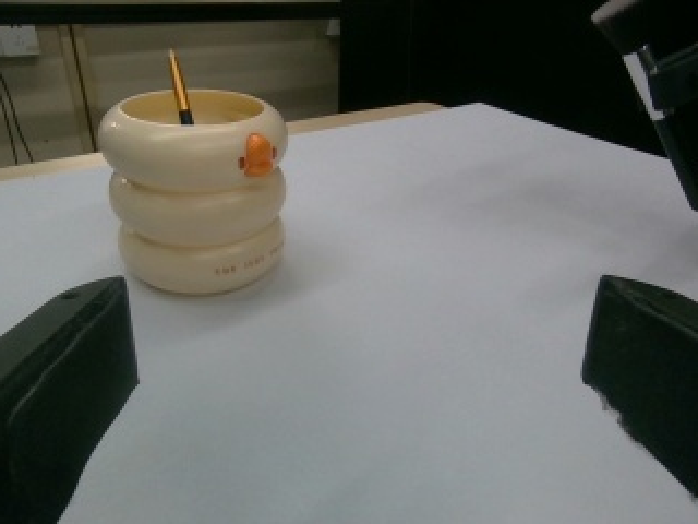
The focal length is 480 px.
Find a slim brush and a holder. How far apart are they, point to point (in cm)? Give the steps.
Slim brush: pixel (179, 92), depth ≈ 28.4 cm
Holder: pixel (197, 197), depth ≈ 24.4 cm
Difference in the image plane ≈ 7.1 cm
Depth difference = 28.4 - 24.4 = 4.0 cm
Total distance = √(difference in the image plane² + depth difference²) = √(7.1² + 4.0²) = 8.1 cm
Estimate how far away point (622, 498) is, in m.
0.183
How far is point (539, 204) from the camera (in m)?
0.414
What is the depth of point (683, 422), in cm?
6.6
